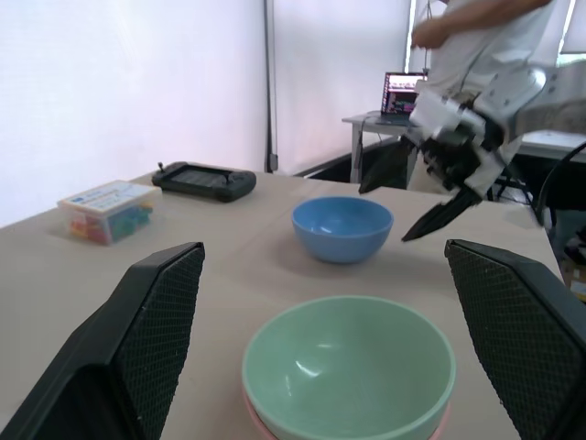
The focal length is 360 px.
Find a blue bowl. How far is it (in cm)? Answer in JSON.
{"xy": [341, 227], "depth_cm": 52.3}
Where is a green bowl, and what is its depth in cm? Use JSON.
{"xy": [349, 368], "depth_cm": 29.2}
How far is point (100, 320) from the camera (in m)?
0.062
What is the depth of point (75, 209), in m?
0.546
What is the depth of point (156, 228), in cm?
58.0
